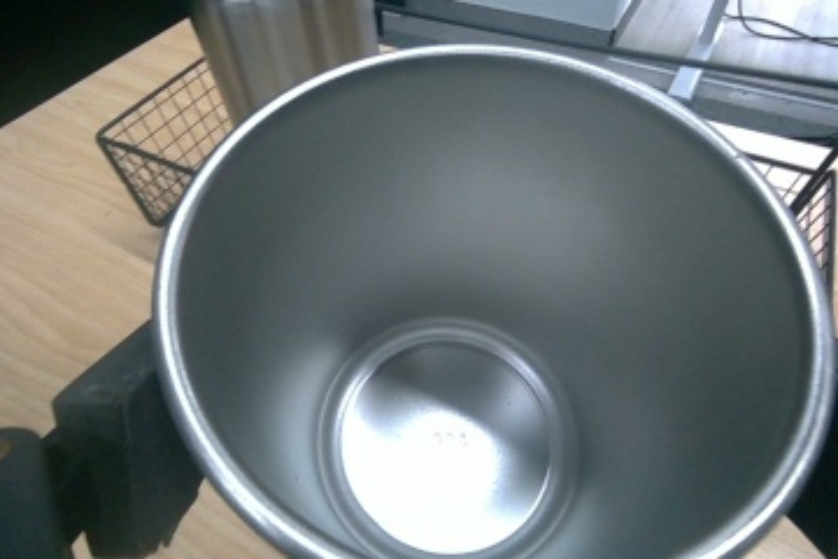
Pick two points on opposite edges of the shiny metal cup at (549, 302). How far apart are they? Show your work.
True size ≈ 8.5 cm
Edge pixels: (157, 302), (827, 302)
Size in pixels = 827 − 157 = 670 px
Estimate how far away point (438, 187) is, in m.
0.098
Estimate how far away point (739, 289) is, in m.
0.076
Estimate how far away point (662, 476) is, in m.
0.080
